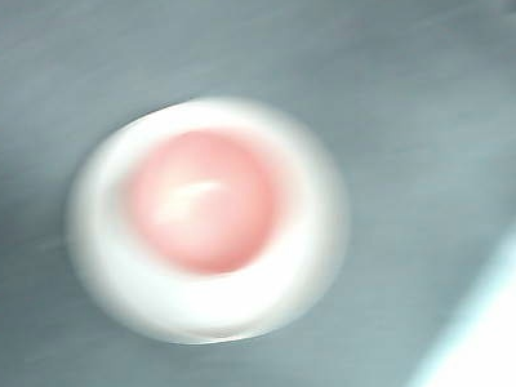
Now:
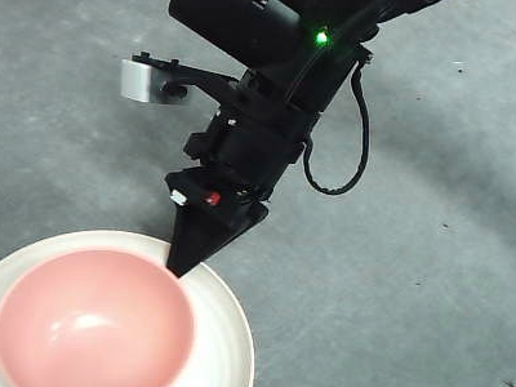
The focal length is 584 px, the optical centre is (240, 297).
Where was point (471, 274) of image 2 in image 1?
[438, 203]
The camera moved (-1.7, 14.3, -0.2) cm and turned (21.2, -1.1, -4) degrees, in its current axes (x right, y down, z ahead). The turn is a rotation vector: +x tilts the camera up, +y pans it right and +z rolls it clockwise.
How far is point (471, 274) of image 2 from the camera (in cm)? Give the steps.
Same point in image 1: (438, 203)
Lens distortion: small
Corrected for the turn = (438, 203) rotated by (-21.2, 1.1, 4) degrees = (452, 437)
Parallax in y = 437 − 274 = 163 px
Pixels from centre = 437 − 297 = 140 px
Depth = (focal length × move down − pixels from centre × move ahead) ÷ parallax = (584 × 14.3 − 140 × (-0.2)) ÷ 163 = (8351.2 − (-28)) ÷ 163 = 8379.2 ÷ 163 = 51.4 cm
